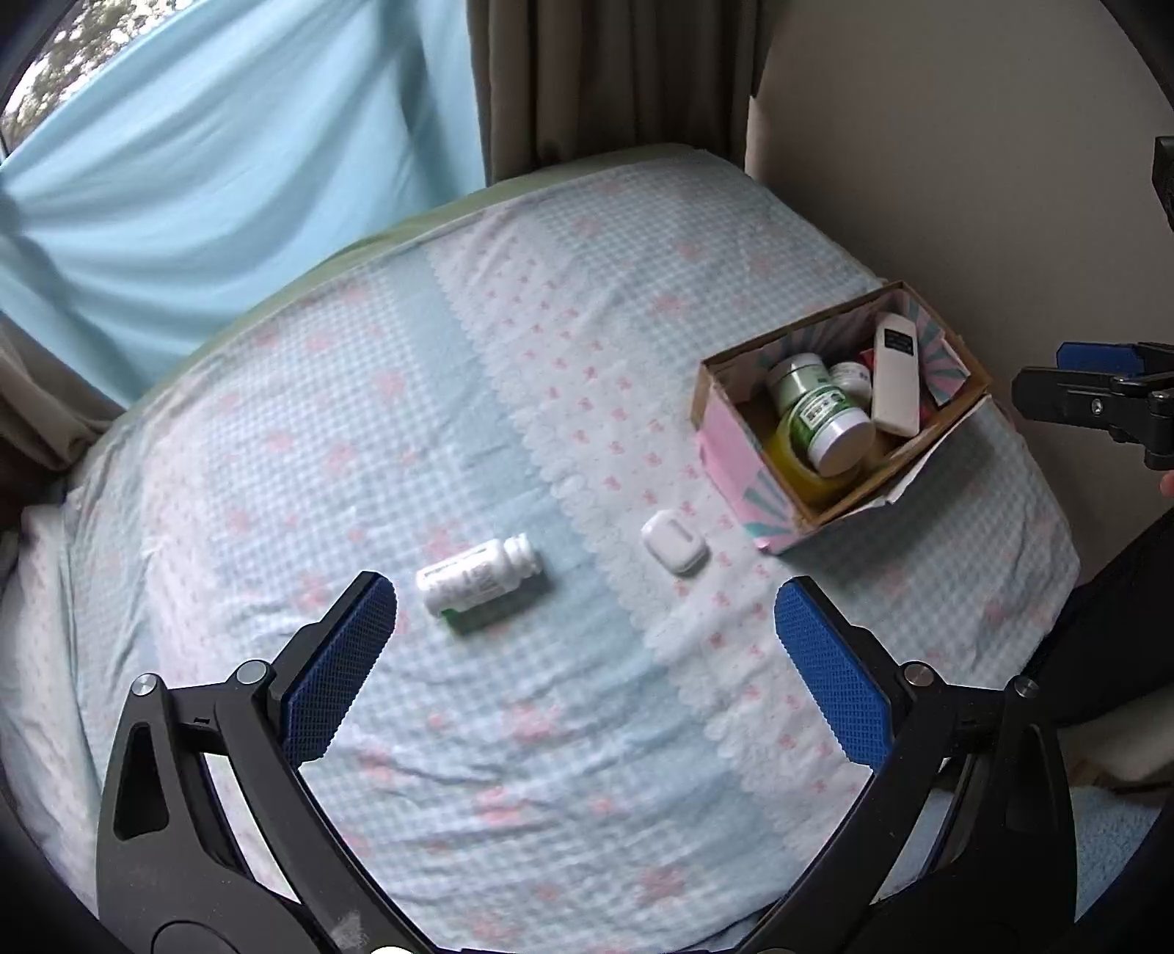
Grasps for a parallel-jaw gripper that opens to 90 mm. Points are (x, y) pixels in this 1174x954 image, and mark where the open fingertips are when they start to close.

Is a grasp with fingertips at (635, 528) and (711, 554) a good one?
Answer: Yes

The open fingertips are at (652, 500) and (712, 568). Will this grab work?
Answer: Yes

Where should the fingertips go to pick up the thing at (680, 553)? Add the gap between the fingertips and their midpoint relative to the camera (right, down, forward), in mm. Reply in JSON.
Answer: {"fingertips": [[649, 561], [700, 518]], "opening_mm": 65, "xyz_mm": [80, 83, 406]}

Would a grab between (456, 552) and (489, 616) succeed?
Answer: Yes

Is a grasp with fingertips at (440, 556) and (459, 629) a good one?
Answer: Yes

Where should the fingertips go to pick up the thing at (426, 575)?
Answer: [[464, 537], [503, 623]]

